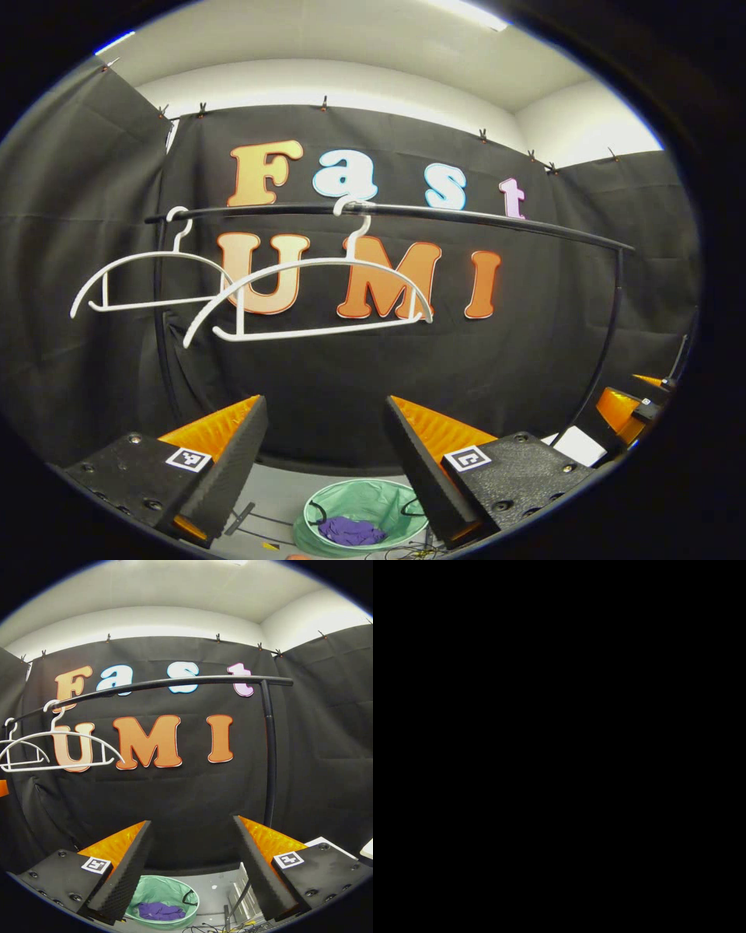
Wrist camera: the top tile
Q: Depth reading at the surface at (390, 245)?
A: 86.1 cm
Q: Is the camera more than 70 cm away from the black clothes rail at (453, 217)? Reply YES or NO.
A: NO
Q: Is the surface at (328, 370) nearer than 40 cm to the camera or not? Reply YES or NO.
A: NO
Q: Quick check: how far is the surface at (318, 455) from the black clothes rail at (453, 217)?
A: 125.2 cm
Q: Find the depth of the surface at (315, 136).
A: 80.5 cm
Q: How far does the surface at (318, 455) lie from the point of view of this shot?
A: 89.8 cm
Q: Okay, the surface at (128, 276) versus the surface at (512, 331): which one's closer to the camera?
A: The surface at (128, 276)
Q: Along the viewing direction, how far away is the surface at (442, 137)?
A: 91.8 cm
